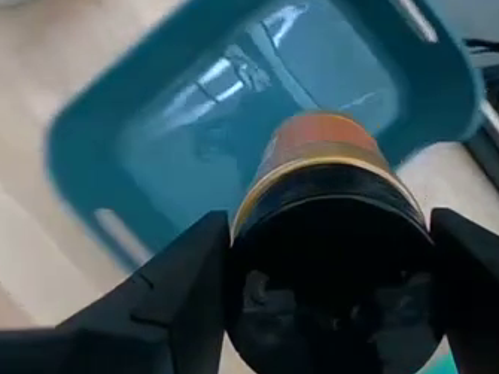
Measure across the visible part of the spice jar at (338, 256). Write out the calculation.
Real size ≈ 3.8 cm
Opposite edges: (233, 256), (431, 256)
Apparent size = 431 − 233 = 198 px
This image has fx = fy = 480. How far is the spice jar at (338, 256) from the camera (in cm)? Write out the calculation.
Depth = focal length × real size / apparent size = 480 × 3.8 / 198 = 9.2 cm
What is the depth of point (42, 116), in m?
0.306
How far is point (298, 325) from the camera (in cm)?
9.5
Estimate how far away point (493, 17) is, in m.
1.165
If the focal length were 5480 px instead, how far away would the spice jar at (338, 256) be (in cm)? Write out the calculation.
Depth = focal length × real size / apparent size = 5480 × 3.8 / 198 = 105.2 cm
